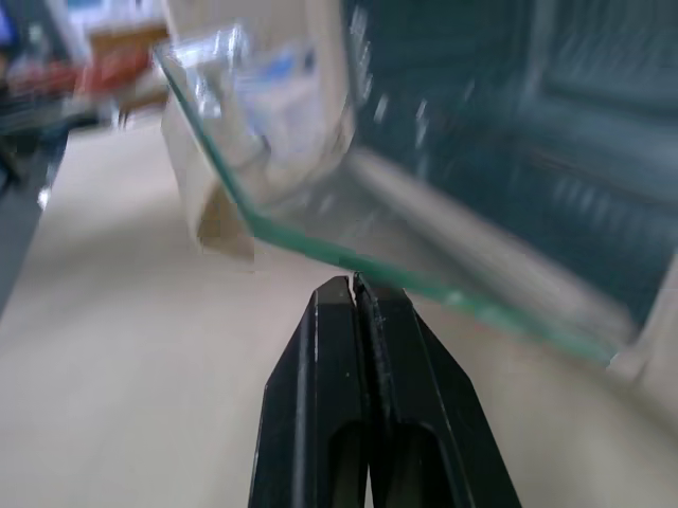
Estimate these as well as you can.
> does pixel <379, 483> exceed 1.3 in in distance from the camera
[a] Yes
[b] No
a
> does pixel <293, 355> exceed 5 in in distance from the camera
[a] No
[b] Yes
a
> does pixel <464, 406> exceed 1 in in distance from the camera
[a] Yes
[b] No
a
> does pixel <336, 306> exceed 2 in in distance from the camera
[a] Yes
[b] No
a
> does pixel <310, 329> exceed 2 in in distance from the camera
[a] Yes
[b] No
a
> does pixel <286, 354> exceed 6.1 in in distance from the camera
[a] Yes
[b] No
b
